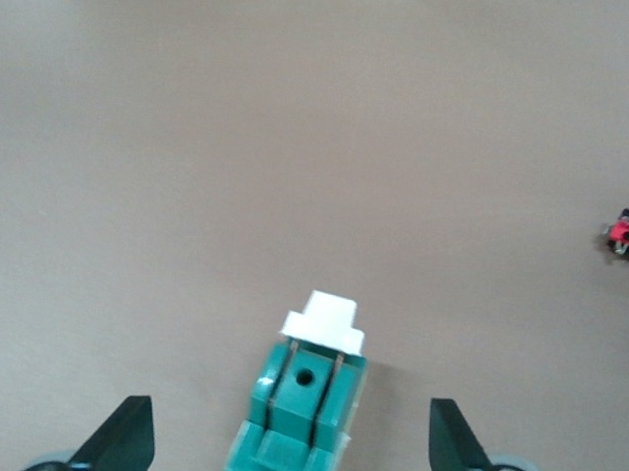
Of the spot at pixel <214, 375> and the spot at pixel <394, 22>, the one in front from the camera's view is the spot at pixel <214, 375>.
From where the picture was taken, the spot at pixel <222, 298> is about 296 mm away.
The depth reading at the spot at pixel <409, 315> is 283 mm.
